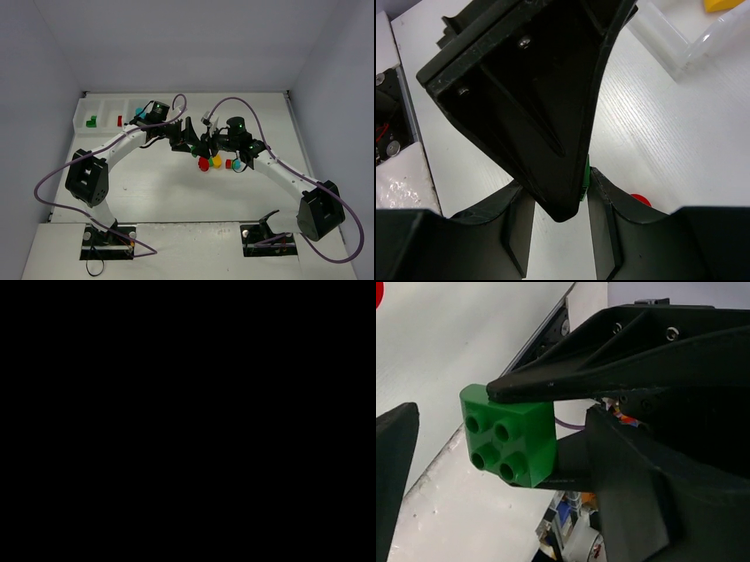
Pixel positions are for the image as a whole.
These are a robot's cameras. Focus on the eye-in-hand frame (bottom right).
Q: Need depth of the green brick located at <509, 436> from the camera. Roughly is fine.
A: Around 5 in
